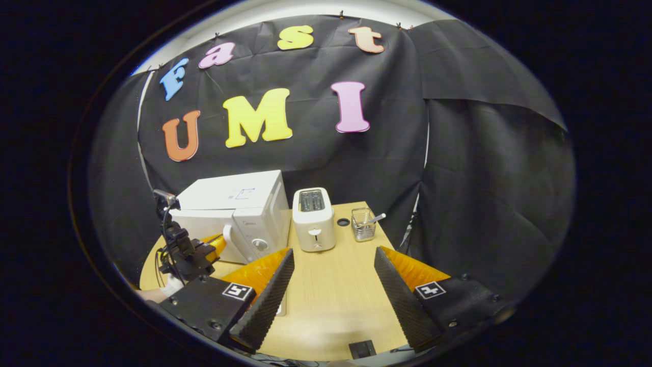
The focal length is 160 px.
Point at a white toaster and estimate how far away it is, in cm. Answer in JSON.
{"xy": [313, 212], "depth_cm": 51.4}
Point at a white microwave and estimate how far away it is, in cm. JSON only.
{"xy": [234, 205], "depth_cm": 39.0}
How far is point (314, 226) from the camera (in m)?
0.480
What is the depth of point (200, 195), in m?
0.453
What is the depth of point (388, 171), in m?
0.866
